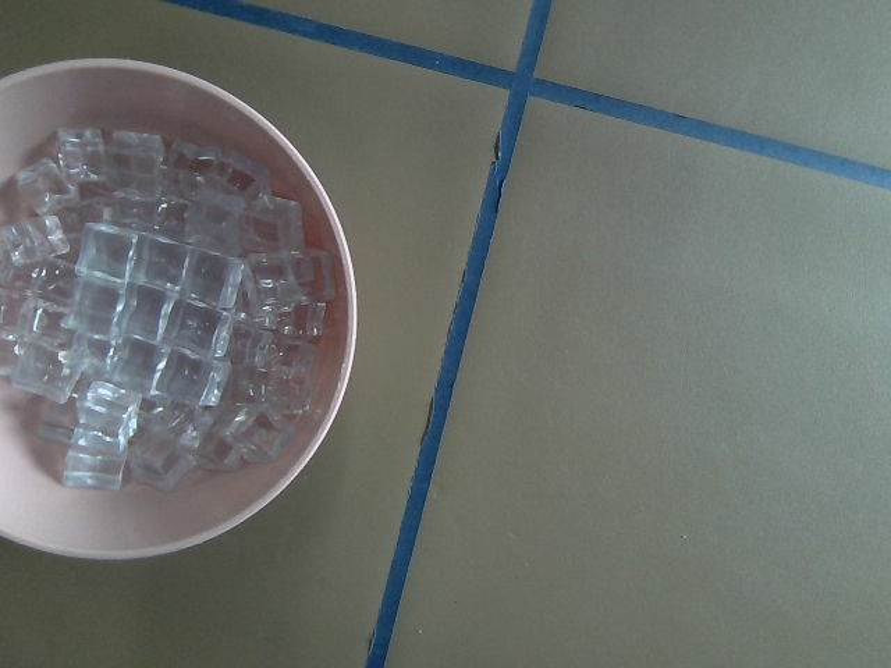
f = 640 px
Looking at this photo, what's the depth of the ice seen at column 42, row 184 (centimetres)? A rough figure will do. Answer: 30 centimetres.
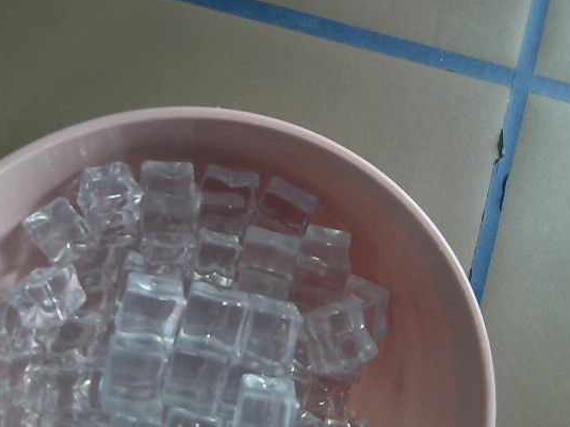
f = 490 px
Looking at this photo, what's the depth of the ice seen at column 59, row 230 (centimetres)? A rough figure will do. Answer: 19 centimetres.
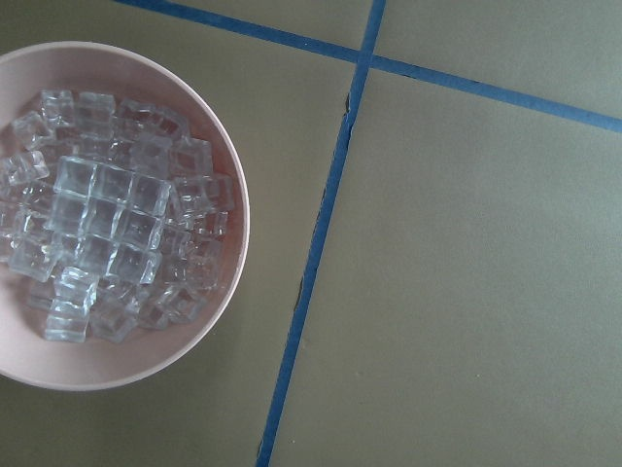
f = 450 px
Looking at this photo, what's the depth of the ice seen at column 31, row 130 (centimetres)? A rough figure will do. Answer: 30 centimetres.
